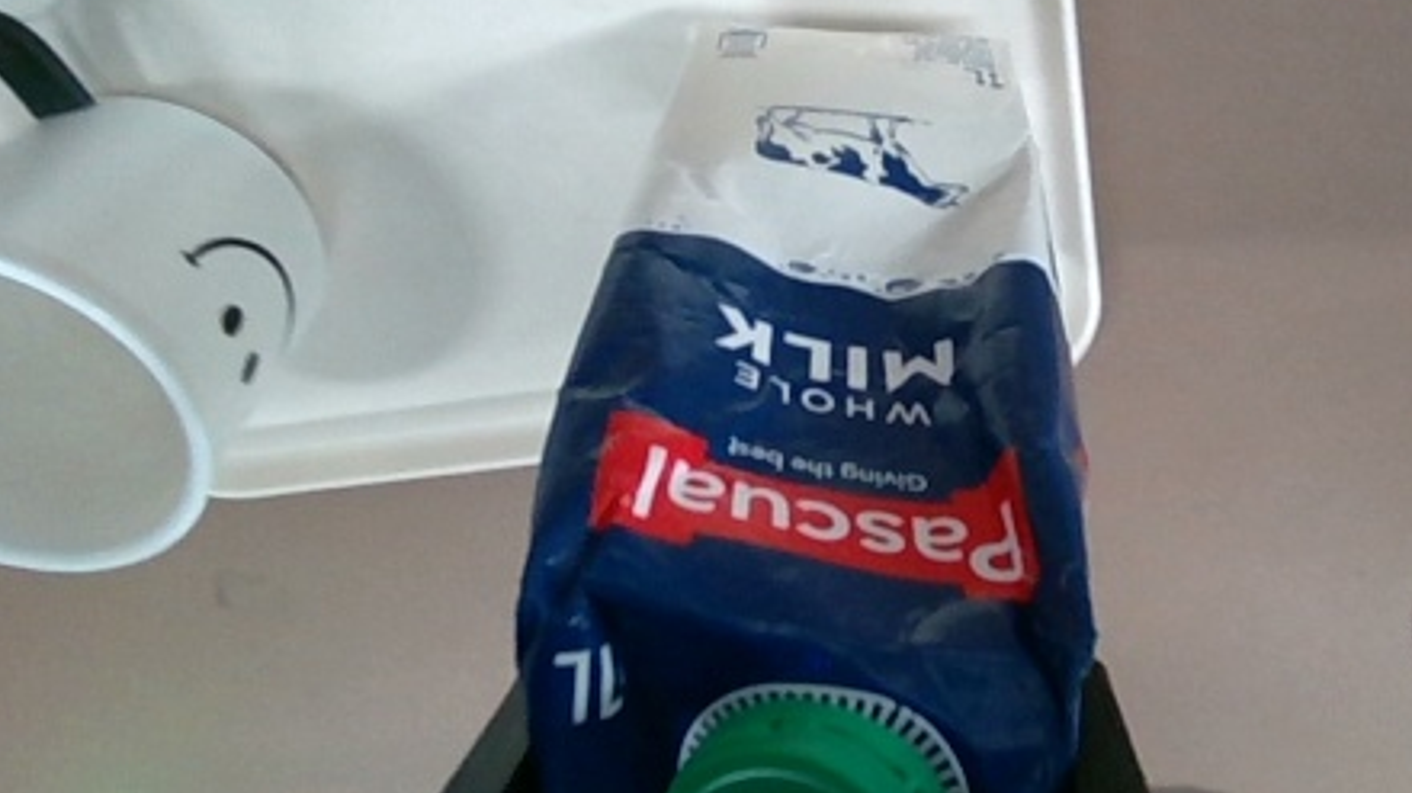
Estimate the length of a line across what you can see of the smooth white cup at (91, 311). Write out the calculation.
Real size ≈ 11.8 cm
Opposite edges: (91, 101), (91, 569)
Apparent size = 569 − 101 = 468 px
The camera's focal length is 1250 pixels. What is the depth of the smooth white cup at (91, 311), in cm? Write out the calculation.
Depth = focal length × real size ÷ apparent size = 1250 × 11.8 ÷ 468 = 31.5 cm
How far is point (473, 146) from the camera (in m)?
0.34
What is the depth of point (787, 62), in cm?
26.8
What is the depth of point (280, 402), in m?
0.39
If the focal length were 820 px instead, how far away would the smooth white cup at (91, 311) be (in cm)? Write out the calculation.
Depth = focal length × real size ÷ apparent size = 820 × 11.8 ÷ 468 = 20.7 cm
